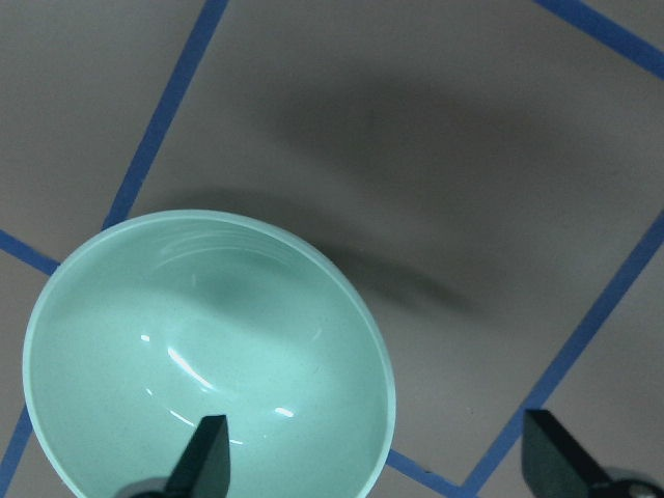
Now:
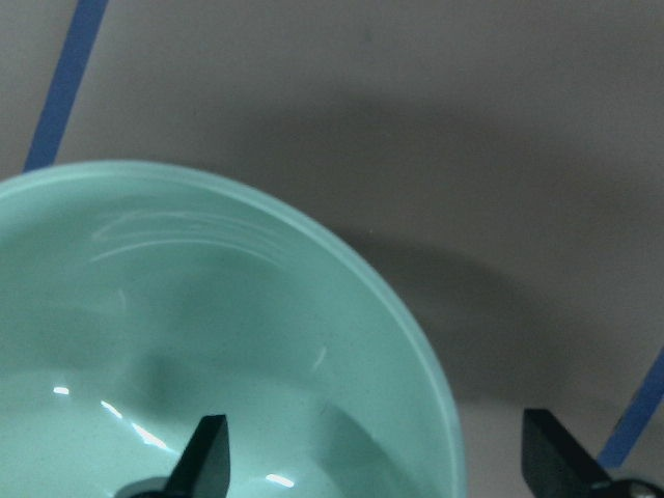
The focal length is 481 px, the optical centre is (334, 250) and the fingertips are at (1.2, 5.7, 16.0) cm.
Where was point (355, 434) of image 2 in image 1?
[337, 388]
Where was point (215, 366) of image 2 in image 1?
[243, 332]
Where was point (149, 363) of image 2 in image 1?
[199, 326]
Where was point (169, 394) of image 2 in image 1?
[210, 347]
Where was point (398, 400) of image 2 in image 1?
[361, 373]
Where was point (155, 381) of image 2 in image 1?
[201, 338]
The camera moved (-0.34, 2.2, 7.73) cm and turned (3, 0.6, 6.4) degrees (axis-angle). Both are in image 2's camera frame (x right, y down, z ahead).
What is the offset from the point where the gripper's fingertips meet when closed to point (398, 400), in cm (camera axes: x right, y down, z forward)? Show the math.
In image 1: (361, 373)
Lens distortion: small
With the camera's turn undone = (361, 373) rotated by (-3, -0.6, -6.4) degrees = (371, 396)
Disparity in x = 371 - 398 = -27 px
Pixels from centre = 371 - 334 = 37 px
Depth = (focal length * move right - pixels from centre * move ahead) / disparity = (481 * (-0.34) - 37 * 7.73) / (-27) = (-163.54 - 286.01) / (-27) = -449.55 / (-27) = 16.7 cm
Right of the camera = (x - centre x) * depth / focal length = (398 - 334) * 16.7 / 481 = 2.2 cm
Down from the camera = (y - centre y) * depth / focal length = (400 - 250) * 16.7 / 481 = 5.2 cm
From the fingertips = (right, down, depth) - fingertips = (2.2, 5.2, 16.7) - (1.2, 5.7, 16.0) = (1.0, -0.5, 0.7) cm
Between the fingers? maybe
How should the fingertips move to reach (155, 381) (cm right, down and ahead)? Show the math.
In image 1: (201, 338)
Lens distortion: small
With the camera's turn undone = (201, 338) rotated by (-3, -0.6, -6.4) degrees = (206, 379)
Disparity in x = 206 - 155 = 51 px
Pixels from centre = 206 - 334 = -128 px
Depth = (focal length * move right - pixels from centre * move ahead) / disparity = (481 * (-0.34) - (-128) * 7.73) / 51 = (-163.54 - (-989.44)) / 51 = 825.9 / 51 = 16.2 cm
Right of the camera = (x - centre x) * depth / focal length = (155 - 334) * 16.2 / 481 = -6.0 cm
Down from the camera = (y - centre y) * depth / focal length = (381 - 250) * 16.2 / 481 = 4.4 cm
From the fingertips = (right, down, depth) - fingertips = (-6.0, 4.4, 16.2) - (1.2, 5.7, 16.0) = (-7.2, -1.3, 0.2) cm
Between the fingers? no
